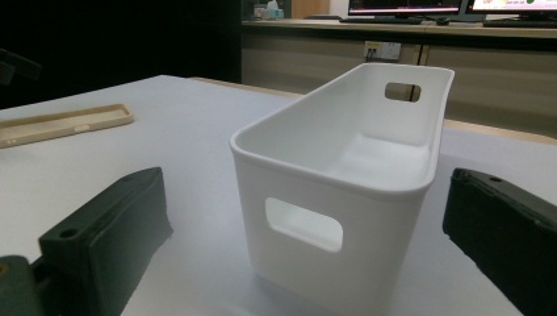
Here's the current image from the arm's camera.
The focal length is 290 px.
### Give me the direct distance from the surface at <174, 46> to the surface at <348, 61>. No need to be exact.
~976 millimetres

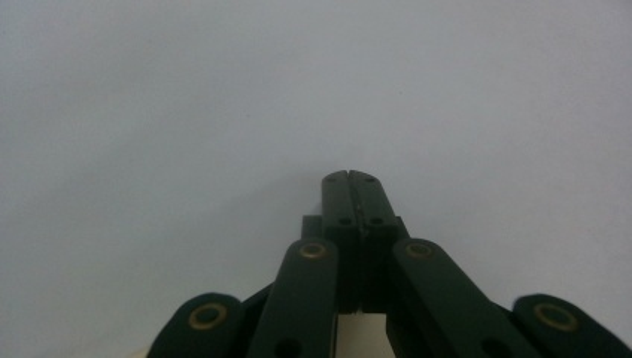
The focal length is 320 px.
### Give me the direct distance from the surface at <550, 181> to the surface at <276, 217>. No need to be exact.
~114 millimetres

